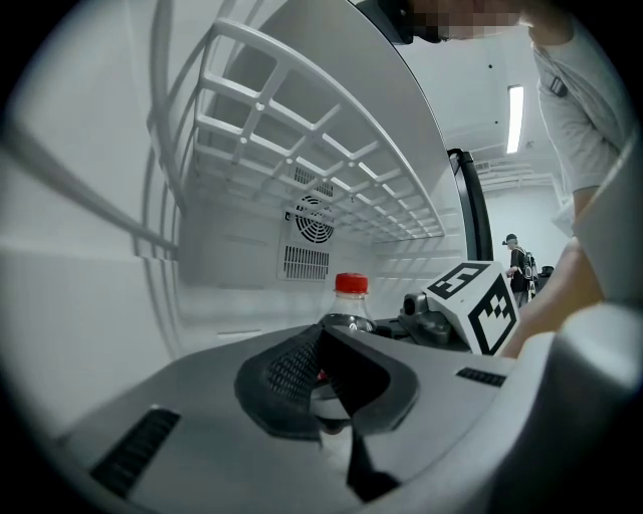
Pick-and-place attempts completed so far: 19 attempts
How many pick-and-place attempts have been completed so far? 19 attempts
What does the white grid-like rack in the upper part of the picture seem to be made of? It seems to be made of white plastic or coated wire.
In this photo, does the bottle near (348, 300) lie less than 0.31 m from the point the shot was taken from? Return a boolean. True
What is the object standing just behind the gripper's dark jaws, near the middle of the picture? It is a clear bottle with a red cap.
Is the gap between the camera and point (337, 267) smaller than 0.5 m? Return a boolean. True
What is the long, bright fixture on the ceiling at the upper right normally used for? It is normally used for lighting the room.
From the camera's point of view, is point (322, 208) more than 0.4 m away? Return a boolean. False
